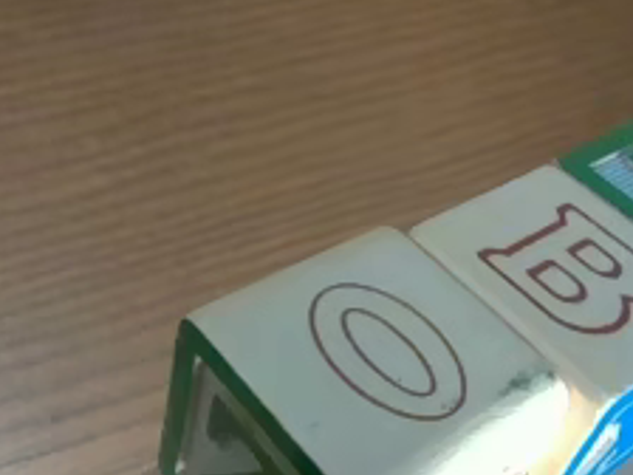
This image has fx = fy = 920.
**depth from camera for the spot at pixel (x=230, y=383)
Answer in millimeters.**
Approx. 88 mm

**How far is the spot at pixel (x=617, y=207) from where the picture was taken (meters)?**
Approx. 0.117 m

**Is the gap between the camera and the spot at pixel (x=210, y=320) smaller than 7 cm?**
No

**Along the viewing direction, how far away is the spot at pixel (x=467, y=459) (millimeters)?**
Approx. 88 mm

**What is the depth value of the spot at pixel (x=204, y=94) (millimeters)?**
Approx. 256 mm

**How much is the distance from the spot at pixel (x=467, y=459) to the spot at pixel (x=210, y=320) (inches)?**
Approx. 1.1 in

